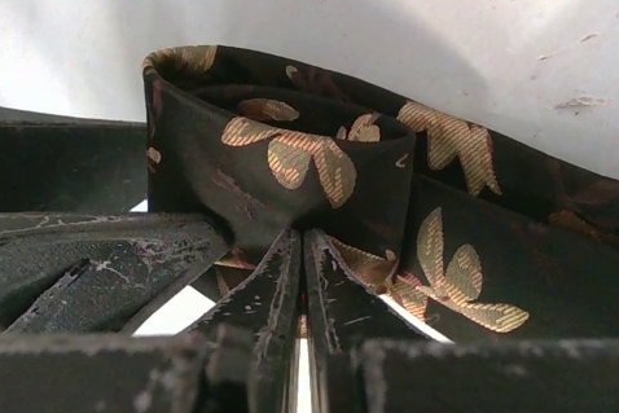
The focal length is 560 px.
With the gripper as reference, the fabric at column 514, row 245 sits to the right.
